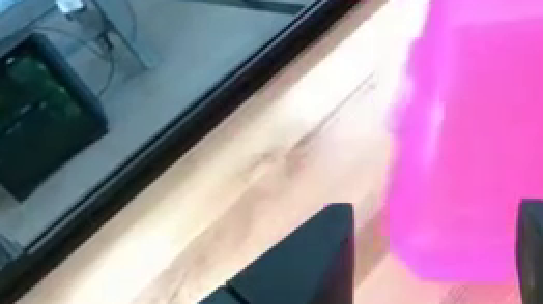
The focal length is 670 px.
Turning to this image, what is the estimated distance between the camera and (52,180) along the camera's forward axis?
2.92 metres

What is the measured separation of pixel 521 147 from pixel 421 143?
5.8 centimetres

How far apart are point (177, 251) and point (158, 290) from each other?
28 millimetres

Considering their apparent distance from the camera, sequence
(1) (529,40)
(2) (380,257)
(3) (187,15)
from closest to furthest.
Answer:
(2) (380,257), (1) (529,40), (3) (187,15)

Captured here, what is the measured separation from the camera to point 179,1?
151.03 inches

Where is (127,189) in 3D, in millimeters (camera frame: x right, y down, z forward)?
(-100, 26, 502)

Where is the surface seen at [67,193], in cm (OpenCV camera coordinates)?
(-76.9, 15.5, 273.8)

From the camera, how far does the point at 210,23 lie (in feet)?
10.93

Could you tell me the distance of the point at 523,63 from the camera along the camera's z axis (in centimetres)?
36.4

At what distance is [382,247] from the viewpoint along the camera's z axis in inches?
13.09

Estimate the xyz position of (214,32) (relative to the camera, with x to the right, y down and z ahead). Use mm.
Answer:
(-259, -569, 3228)

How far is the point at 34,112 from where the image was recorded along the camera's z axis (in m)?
2.88

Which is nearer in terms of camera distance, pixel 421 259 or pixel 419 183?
pixel 421 259

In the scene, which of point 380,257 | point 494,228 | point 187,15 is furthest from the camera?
point 187,15

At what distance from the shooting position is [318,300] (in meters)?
0.07

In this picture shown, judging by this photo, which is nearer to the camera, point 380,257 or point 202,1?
point 380,257

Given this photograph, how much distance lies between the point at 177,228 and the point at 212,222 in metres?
0.03

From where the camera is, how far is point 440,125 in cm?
36.3

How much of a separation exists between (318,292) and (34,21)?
10.141 ft

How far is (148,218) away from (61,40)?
2.96 metres

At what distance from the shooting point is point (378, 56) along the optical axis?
0.47m

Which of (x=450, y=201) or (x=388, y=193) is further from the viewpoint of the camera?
(x=388, y=193)

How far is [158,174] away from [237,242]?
13.1 cm
